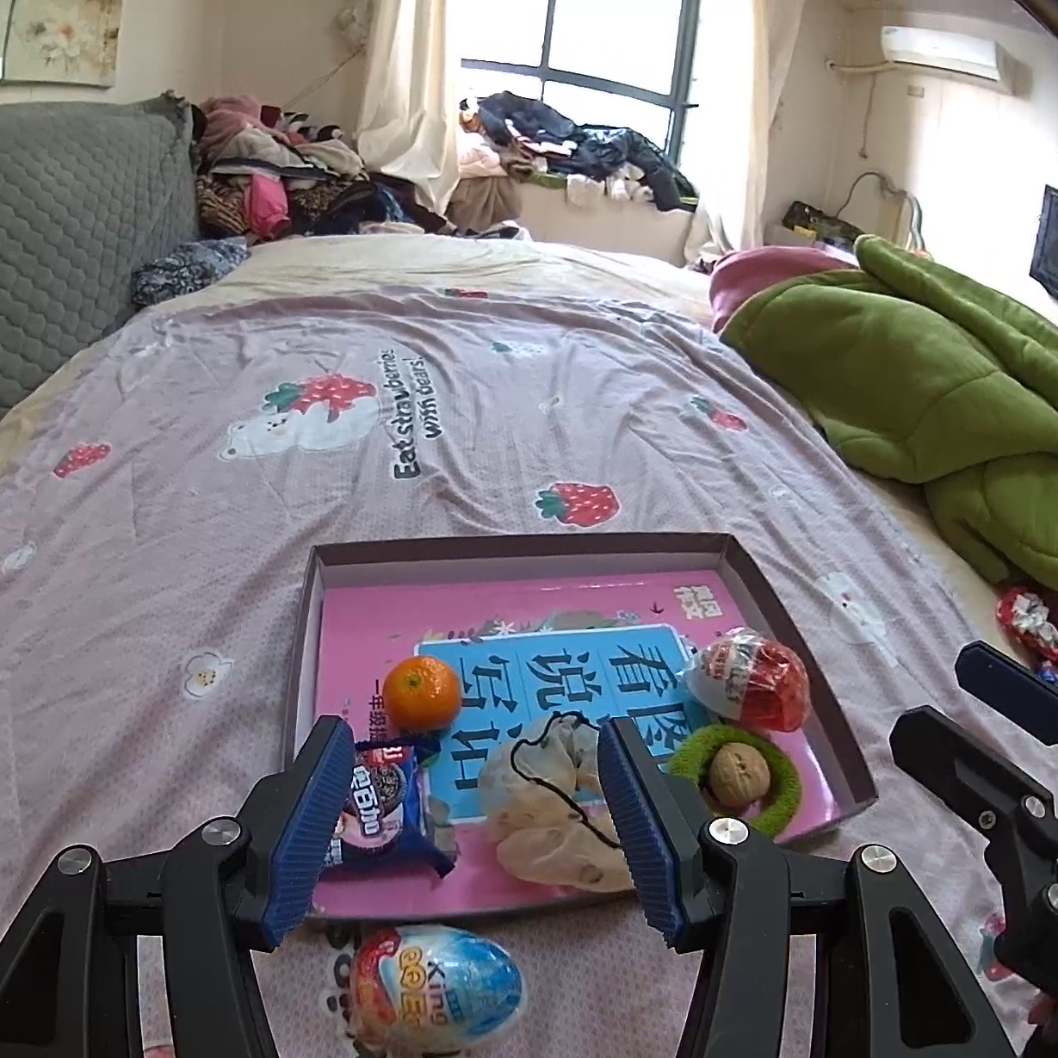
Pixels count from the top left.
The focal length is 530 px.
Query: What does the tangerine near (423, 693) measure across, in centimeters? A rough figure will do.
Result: 4 cm.
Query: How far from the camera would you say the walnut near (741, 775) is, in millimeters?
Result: 232 mm.
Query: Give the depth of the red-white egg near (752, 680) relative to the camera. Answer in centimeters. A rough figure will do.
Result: 25 cm.
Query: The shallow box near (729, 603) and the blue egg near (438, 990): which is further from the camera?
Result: The shallow box.
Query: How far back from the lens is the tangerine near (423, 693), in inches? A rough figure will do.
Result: 10 in.
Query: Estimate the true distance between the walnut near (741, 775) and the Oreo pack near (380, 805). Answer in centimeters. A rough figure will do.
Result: 18 cm.
